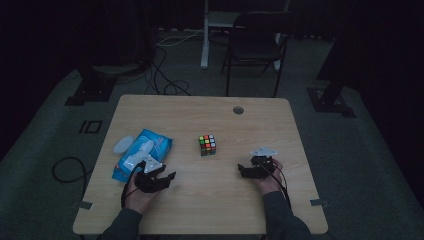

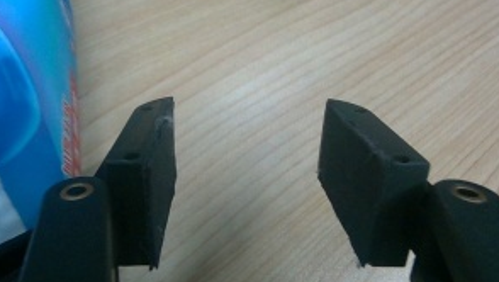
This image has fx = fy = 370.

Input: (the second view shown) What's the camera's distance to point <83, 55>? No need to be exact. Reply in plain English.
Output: It's 16 centimeters away.
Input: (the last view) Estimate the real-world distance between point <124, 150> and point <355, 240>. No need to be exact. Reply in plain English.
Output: It's about 6 centimeters.
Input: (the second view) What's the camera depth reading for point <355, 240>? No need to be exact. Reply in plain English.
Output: About 9 centimeters.
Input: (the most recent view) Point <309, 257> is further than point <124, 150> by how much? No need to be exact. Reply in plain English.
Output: The gap is 6 centimeters.
